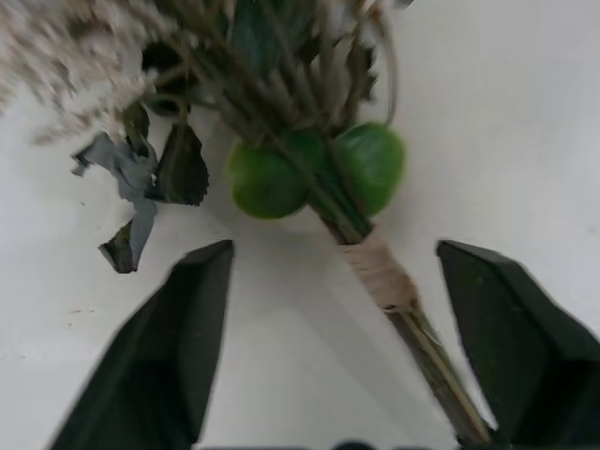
Checking: how far is the point at [221, 332] from my camera right now? Use a full sentence.
Answer: The z-distance from the camera to the point at [221, 332] is 100 millimeters.
Quick one: depth of the point at [340, 339]? Use a full sentence.
Answer: In camera coordinates, the point at [340, 339] has a depth of 135 millimeters.
between the point at [371, 261] and the point at [116, 187] which is further from camera
Use a full sentence.
Answer: In terms of distance to the camera, between the point at [371, 261] and the point at [116, 187] the larger belongs to the point at [116, 187].
Say whether the point at [146, 172] sits closer to the lens than the point at [105, 370] does.
Answer: nope
How far away does the point at [294, 20] sit from the point where this was shot? Use a full sentence.
Answer: In this image, the depth of the point at [294, 20] is roughly 88 millimeters.
Compute the norm of the vector from the point at [294, 20] to the point at [221, 332]. Use a full sentence.
Answer: A string stretched from the point at [294, 20] to the point at [221, 332] would measure 81 millimeters.
